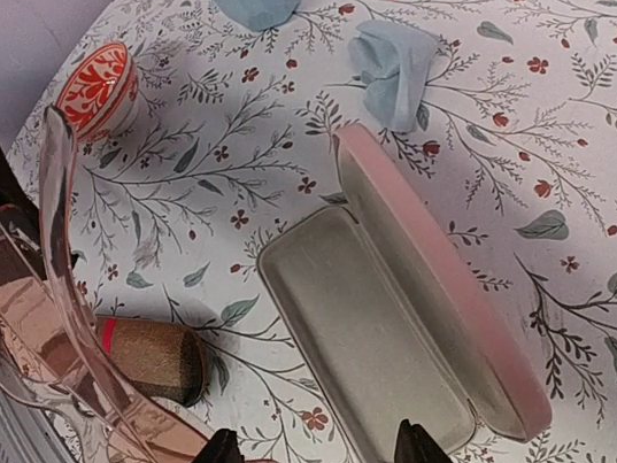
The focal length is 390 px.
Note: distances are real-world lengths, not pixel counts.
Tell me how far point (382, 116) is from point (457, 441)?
212 millimetres

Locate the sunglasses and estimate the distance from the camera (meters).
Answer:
(36, 328), 0.093 meters

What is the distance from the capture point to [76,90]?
1.170 feet

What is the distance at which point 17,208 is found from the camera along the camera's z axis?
117 millimetres

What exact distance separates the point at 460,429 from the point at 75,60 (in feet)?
2.096

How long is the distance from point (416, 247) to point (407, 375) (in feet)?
0.322

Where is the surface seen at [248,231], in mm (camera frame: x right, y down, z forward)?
(-42, 0, 274)

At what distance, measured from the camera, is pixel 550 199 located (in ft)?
0.682

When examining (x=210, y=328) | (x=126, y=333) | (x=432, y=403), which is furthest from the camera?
(x=210, y=328)

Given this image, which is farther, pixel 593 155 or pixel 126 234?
pixel 126 234

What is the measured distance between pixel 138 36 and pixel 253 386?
43.5 centimetres

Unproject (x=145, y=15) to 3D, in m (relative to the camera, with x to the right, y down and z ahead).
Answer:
(-0.218, -0.290, 0.439)

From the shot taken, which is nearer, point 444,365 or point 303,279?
point 444,365

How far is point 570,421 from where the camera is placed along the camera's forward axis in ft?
0.546

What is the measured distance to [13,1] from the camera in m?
0.424

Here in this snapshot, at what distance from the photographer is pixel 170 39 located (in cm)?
39.2

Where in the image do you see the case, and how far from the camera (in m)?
[382, 328], 0.222 m

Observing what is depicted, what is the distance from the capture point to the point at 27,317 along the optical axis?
0.303 feet

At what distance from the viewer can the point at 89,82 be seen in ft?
1.186
